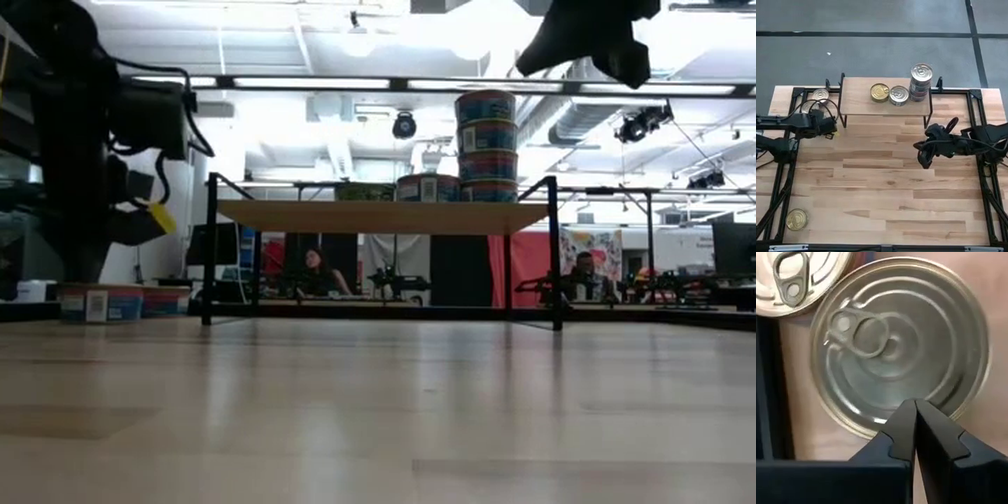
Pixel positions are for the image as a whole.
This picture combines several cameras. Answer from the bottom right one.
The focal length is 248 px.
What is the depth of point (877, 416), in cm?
13.2
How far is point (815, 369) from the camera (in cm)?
13.7
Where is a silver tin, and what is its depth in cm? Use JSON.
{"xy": [900, 344], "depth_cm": 13.2}
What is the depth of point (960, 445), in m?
0.065
